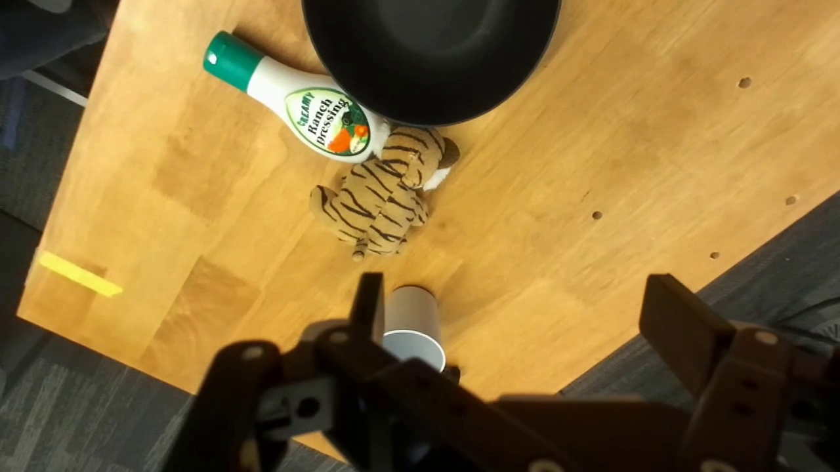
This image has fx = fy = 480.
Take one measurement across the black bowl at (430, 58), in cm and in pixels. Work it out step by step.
Actual size ≈ 15.1 cm
Edges: (323, 62), (537, 62)
Size in pixels = 537 - 323 = 214 px
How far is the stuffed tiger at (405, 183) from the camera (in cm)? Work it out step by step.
Actual size ≈ 12.5 cm
Edges: (336, 235), (456, 146)
Size in pixels = √((456 - 336)² + (235 - 146)²) = 149 px
Depth = focal length · actual size / size in pixels = 480 · 12.5 / 149 = 40.3 cm
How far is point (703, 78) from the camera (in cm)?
39.5
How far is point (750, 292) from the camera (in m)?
1.515
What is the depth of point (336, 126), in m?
0.391
